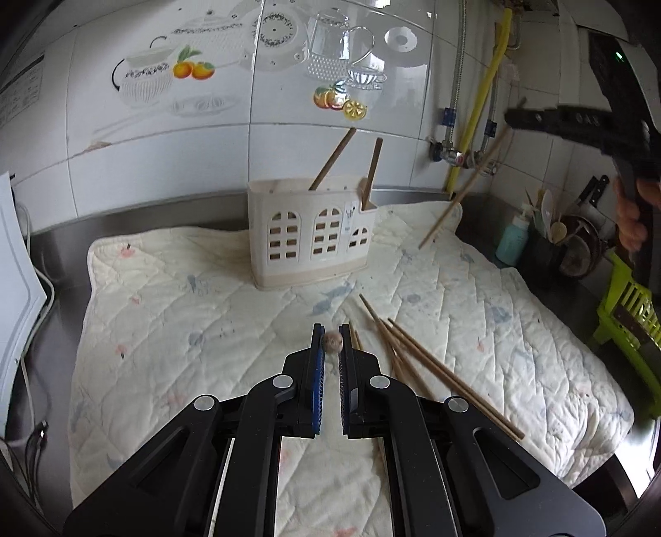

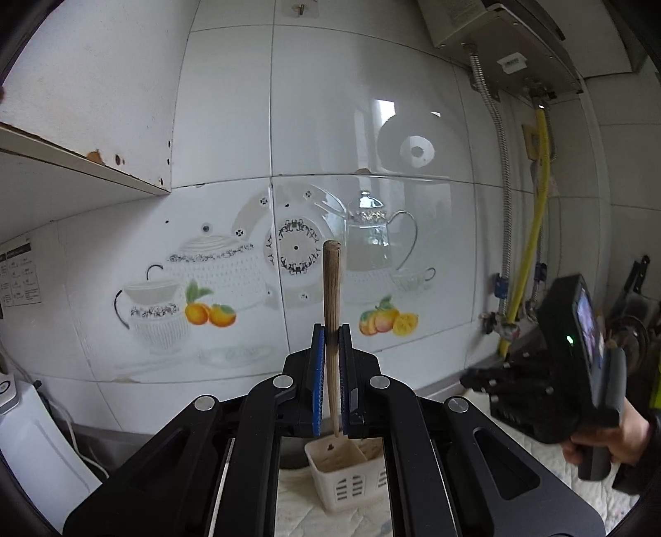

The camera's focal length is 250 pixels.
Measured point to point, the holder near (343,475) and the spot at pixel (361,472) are 0.025 m apart.
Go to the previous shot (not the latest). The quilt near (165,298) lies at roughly 0.306 m from the camera.
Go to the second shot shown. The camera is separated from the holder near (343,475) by 0.229 m.
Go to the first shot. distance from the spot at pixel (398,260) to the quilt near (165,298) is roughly 0.400 m
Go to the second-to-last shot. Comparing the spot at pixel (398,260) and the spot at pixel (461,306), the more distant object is the spot at pixel (398,260).
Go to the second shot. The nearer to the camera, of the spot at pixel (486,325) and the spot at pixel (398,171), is the spot at pixel (398,171).
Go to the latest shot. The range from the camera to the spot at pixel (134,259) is 0.240 m.
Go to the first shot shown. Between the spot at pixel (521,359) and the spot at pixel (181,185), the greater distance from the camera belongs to the spot at pixel (181,185).
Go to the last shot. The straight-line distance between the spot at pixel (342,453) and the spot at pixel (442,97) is 0.578 m.
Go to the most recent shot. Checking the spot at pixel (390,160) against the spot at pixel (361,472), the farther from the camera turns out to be the spot at pixel (390,160).
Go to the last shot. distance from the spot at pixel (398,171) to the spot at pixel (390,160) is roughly 0.019 m
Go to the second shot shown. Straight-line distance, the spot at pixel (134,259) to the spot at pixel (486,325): 0.588 m.
